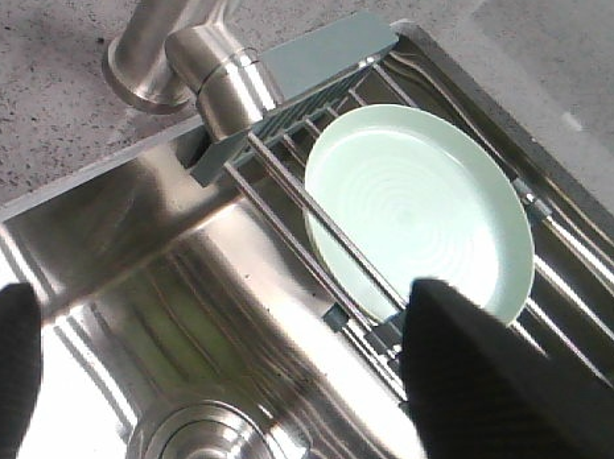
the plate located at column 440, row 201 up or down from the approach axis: down
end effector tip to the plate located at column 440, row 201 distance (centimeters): 41.1
